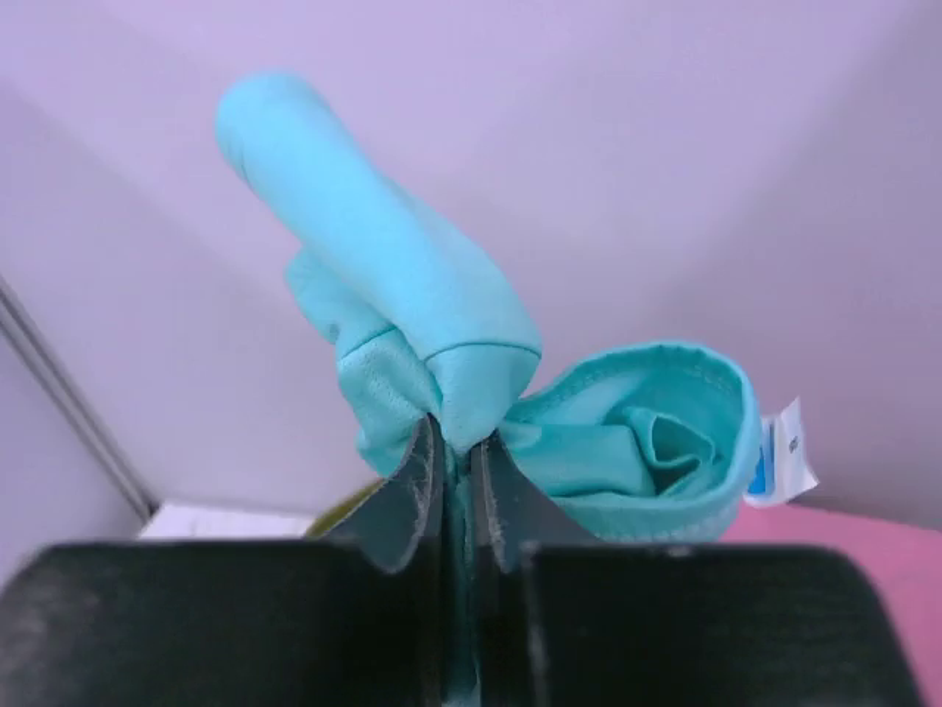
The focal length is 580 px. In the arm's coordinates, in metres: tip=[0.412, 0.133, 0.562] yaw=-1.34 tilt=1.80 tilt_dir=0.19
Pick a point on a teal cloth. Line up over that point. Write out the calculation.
Teal cloth: at (449, 338)
Going straight down, the gripper lands at: (460, 435)
Error right in the image ≈ 0.002 m
Error up in the image ≈ -0.003 m
Image right, in the arm's axes = (cos(yaw), sin(yaw)) = (cos(-1.34), sin(-1.34)) = (0.229, -0.973)
Image up, in the arm's axes = (-sin(yaw), cos(yaw)) = (0.973, 0.229)
Move = error right × image right + error up × image up = 0.002 × (0.229, -0.973) + (-0.003) × (0.973, 0.229) = (-0.002, -0.003) m
New position = tip + move = (0.412, 0.133) + (-0.002, -0.003) = (0.410, 0.130) m
Length of the move = √((-0.002)² + (-0.003)²) = 0.004 m
Lined up before moving (within 0.02 m)? 0.004 < 0.02, so yes
